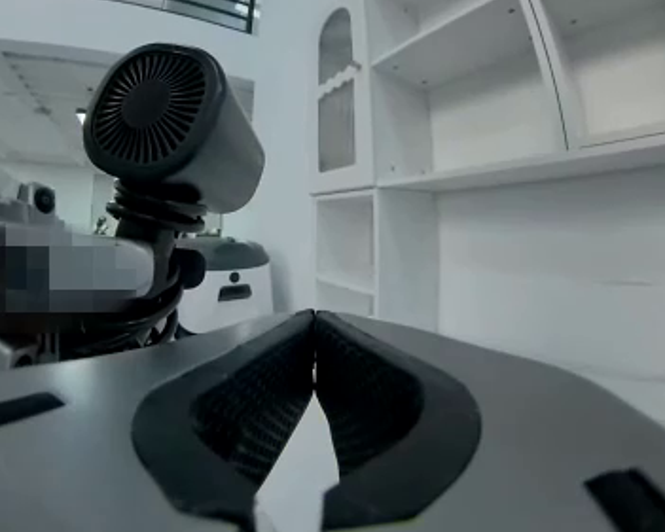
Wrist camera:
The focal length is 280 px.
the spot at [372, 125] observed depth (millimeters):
630
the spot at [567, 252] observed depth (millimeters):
549
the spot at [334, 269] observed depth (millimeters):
941
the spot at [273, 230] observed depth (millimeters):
1644
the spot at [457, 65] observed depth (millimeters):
584
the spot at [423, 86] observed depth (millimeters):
707
